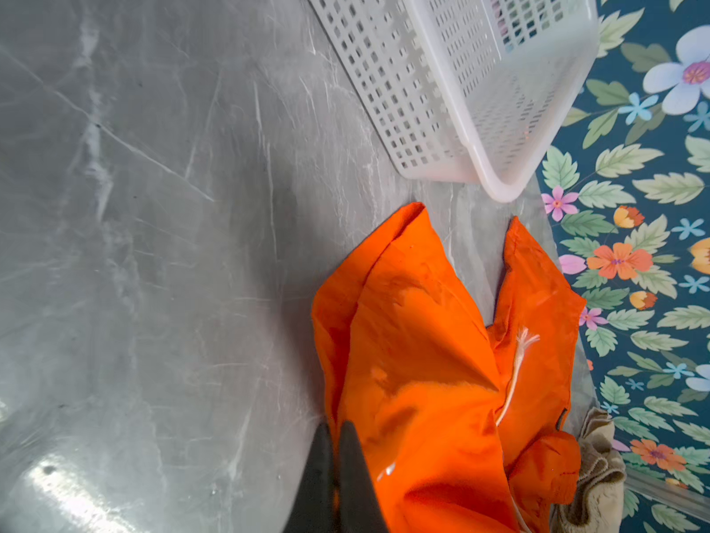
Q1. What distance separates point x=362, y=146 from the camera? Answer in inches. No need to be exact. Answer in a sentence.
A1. I'd estimate 11 inches.

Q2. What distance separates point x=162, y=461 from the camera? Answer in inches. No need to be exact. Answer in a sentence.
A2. I'd estimate 7 inches.

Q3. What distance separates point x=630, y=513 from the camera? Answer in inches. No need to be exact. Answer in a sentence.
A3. I'd estimate 30 inches.

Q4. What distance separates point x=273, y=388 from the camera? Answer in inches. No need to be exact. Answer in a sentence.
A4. I'd estimate 9 inches.

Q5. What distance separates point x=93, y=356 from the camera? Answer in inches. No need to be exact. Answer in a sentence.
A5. I'd estimate 6 inches.

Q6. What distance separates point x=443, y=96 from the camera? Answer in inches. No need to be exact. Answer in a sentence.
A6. I'd estimate 7 inches.

